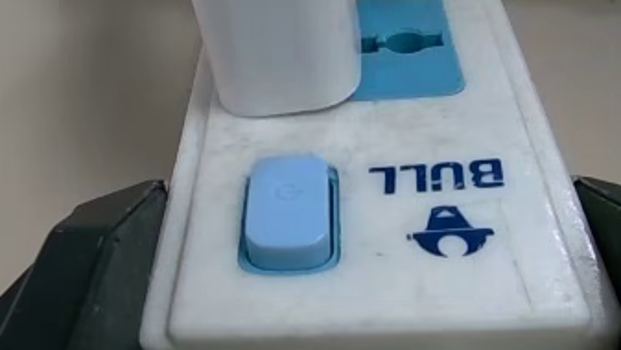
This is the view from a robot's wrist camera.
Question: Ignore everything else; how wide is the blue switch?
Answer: 1.1 cm

